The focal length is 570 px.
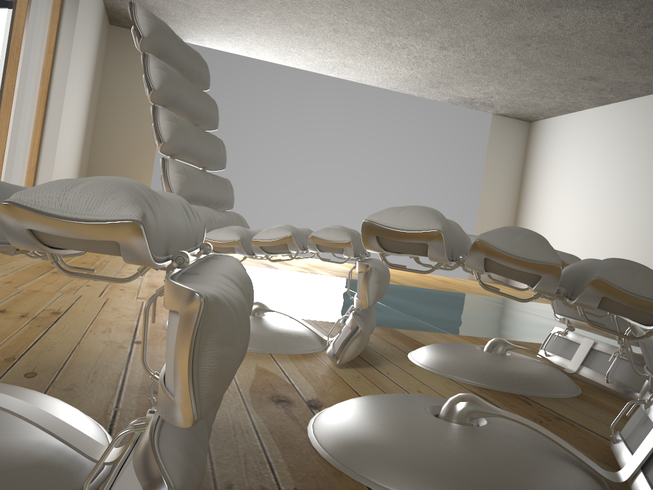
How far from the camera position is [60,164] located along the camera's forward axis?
5.00 metres

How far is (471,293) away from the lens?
537cm

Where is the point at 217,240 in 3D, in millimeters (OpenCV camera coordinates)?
(-312, 37, 1622)

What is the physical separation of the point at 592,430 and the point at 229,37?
617 cm

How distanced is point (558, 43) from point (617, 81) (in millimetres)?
1261

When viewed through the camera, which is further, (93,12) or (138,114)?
(138,114)

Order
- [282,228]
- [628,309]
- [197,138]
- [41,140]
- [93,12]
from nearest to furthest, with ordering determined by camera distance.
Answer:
[628,309]
[282,228]
[197,138]
[41,140]
[93,12]

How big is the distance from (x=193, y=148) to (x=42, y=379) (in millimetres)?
920

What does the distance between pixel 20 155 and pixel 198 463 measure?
425cm

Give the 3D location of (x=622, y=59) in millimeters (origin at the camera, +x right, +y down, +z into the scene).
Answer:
(2865, -1628, 5467)

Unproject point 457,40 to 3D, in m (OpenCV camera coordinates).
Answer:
(1.30, -1.86, 5.61)

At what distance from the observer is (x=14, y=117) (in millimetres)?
3900

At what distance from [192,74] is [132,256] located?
1.65 meters

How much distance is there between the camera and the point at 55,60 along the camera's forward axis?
471 cm

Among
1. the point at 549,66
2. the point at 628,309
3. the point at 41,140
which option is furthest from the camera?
the point at 549,66

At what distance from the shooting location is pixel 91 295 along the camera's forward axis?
7.10 feet

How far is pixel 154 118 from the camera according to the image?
1.66 meters

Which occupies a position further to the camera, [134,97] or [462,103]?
[462,103]

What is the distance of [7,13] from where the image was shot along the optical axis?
341 cm

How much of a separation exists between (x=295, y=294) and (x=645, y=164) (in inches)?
196

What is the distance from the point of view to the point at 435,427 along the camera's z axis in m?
0.99

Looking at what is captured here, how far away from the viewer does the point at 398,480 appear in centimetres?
85

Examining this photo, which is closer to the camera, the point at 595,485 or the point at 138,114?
the point at 595,485
